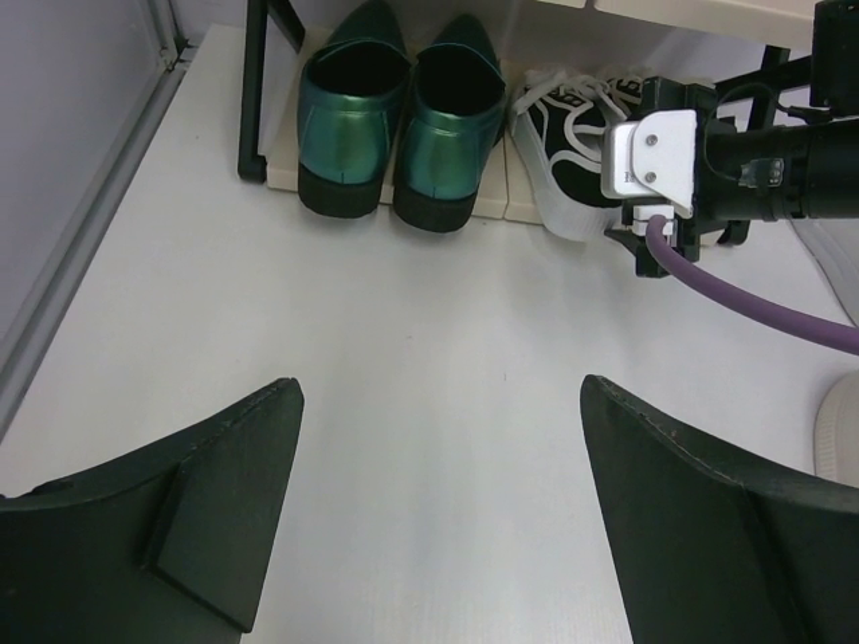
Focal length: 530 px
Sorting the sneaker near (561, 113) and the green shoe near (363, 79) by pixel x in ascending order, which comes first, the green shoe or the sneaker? the green shoe
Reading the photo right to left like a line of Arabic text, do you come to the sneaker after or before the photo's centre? before
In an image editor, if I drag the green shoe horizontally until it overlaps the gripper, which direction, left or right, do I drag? right
